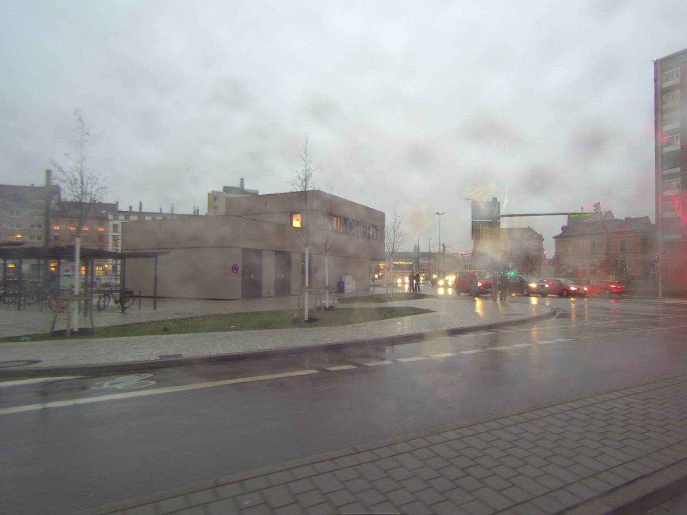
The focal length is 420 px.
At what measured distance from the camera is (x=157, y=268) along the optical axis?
2637cm

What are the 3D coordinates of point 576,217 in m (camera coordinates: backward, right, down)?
(-57.01, 32.44, -5.38)

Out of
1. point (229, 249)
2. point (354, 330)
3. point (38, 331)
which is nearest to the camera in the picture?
point (354, 330)

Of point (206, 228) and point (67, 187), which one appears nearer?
point (67, 187)

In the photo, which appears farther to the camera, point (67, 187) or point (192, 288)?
point (192, 288)

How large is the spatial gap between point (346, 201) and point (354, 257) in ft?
15.7

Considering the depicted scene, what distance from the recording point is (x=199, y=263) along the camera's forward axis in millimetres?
24744

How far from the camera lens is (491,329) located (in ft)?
34.8

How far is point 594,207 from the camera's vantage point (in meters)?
27.7

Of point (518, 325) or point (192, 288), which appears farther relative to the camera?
point (192, 288)

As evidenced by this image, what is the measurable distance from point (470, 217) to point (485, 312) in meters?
12.6

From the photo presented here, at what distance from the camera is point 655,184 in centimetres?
6995

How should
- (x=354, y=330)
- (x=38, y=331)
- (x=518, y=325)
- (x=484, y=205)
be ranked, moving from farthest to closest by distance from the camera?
(x=484, y=205)
(x=38, y=331)
(x=518, y=325)
(x=354, y=330)

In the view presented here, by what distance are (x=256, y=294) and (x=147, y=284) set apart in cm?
694

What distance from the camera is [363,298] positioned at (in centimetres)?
2551

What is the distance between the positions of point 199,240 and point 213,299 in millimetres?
3433

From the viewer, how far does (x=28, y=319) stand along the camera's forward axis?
48.1 ft

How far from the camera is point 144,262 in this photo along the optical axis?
1062 inches

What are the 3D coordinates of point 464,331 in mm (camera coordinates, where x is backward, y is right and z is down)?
(-10315, 3012, 1770)

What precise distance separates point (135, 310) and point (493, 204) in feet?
66.5

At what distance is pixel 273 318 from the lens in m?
15.3

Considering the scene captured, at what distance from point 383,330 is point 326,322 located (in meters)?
3.10

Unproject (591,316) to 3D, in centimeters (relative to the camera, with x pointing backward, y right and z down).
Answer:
(-5587, 3410, 785)
